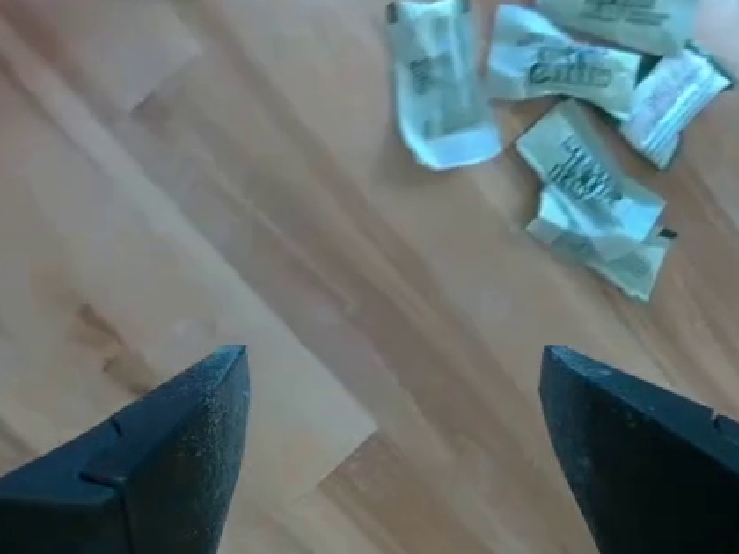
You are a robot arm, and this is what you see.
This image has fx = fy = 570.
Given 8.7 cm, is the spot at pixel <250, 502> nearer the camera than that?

No

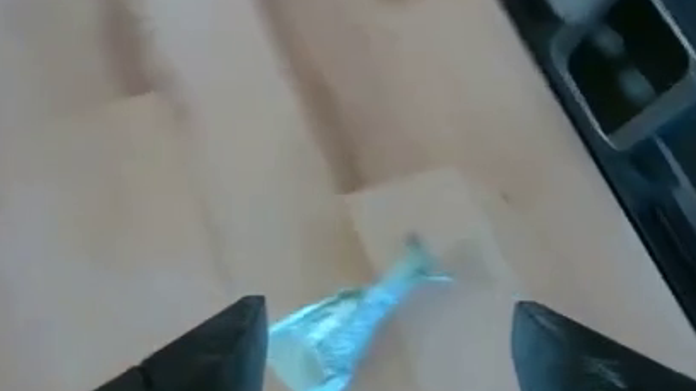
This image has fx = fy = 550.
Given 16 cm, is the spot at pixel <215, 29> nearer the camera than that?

No

